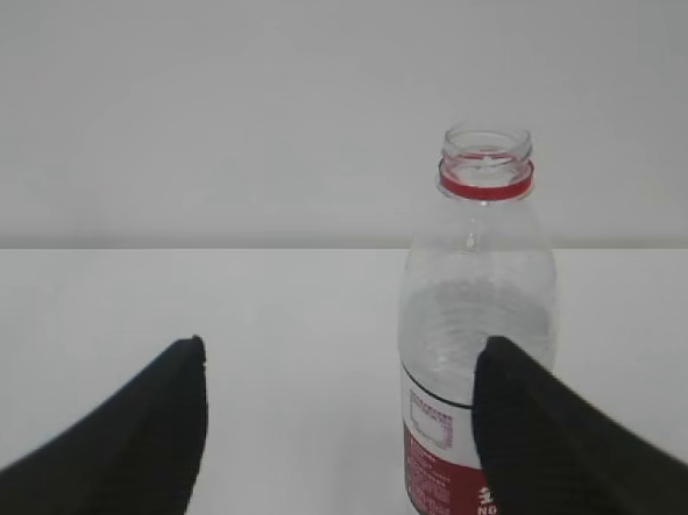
farther from lens, point (181, 436) or point (319, 488) = point (319, 488)
point (300, 79) distance from lens = 0.47 m
point (314, 295) depth (from camera) = 0.49 m
distance camera to point (377, 351) = 0.42 m
